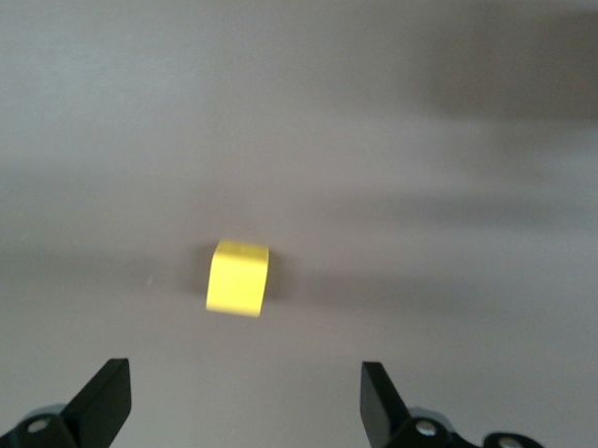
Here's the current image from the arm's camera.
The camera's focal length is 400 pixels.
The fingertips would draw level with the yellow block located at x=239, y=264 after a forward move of 187 millimetres.
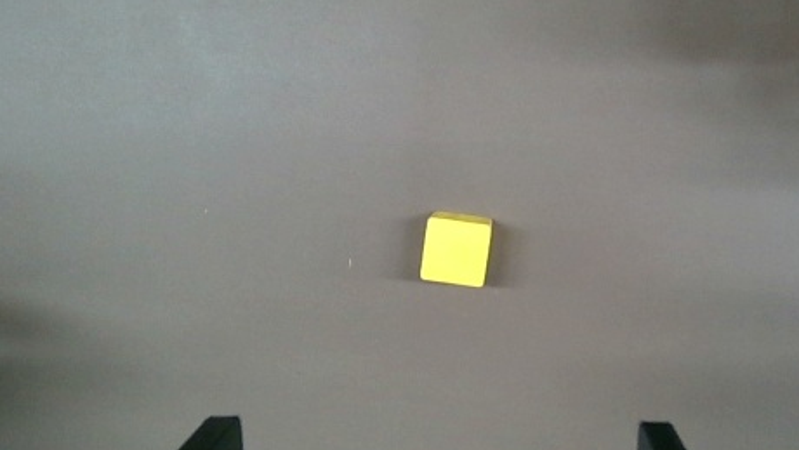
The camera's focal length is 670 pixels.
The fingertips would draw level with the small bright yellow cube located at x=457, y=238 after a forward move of 358 millimetres.
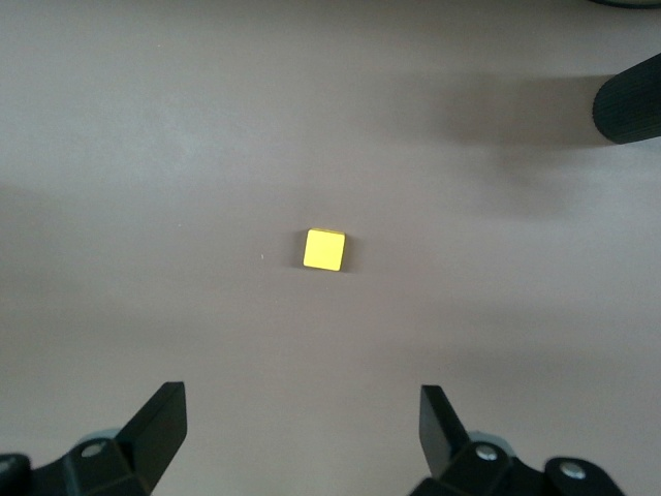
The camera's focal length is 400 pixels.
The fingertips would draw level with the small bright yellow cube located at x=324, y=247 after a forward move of 381 millimetres.
